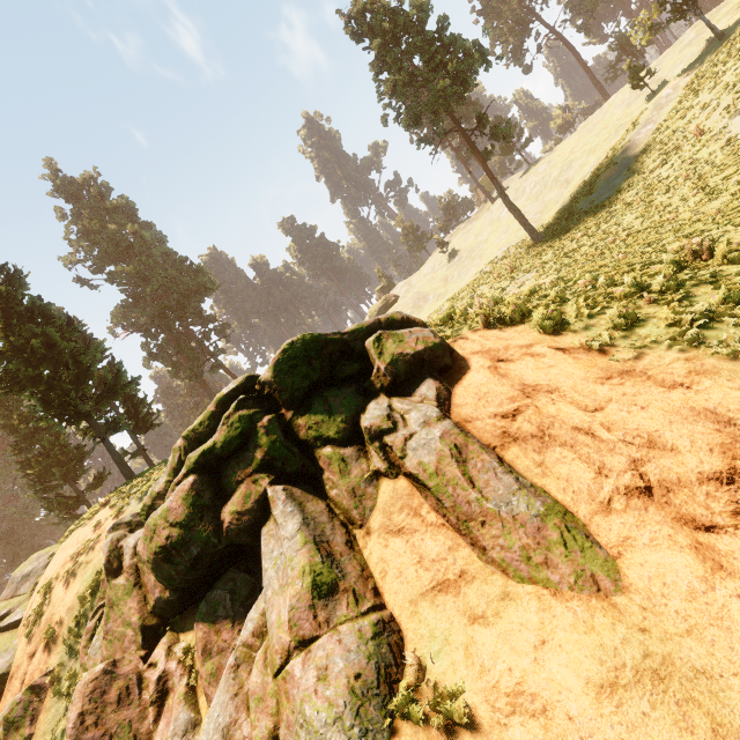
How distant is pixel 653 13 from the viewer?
2781 cm

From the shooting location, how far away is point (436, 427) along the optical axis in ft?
21.5

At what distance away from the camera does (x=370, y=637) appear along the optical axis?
5105 mm

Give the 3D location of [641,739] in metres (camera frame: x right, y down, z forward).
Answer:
(2.52, 3.43, 3.44)

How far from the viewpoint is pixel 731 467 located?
4.91m

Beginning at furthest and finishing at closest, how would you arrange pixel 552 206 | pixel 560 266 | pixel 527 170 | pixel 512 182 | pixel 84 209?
pixel 512 182, pixel 527 170, pixel 84 209, pixel 552 206, pixel 560 266

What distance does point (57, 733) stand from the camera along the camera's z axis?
8969 mm

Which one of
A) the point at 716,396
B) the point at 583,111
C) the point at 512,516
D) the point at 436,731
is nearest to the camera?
the point at 436,731

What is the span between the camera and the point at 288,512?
6.85 metres

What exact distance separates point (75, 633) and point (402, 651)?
10725 millimetres

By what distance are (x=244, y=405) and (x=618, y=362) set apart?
292 inches

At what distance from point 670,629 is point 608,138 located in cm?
4163

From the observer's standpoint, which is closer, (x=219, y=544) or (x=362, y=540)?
(x=362, y=540)

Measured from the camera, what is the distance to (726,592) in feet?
13.4

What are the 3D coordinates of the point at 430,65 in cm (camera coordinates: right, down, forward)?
(441, -2214, 2689)

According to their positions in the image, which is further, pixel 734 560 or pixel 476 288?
pixel 476 288

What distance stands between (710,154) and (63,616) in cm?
3210

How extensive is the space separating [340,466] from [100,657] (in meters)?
8.46

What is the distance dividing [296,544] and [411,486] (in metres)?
2.18

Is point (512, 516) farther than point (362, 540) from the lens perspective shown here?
No

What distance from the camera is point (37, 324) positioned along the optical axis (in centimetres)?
1884

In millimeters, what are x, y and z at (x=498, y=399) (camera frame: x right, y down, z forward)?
(2435, 557, 6988)

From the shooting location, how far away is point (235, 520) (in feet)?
25.2
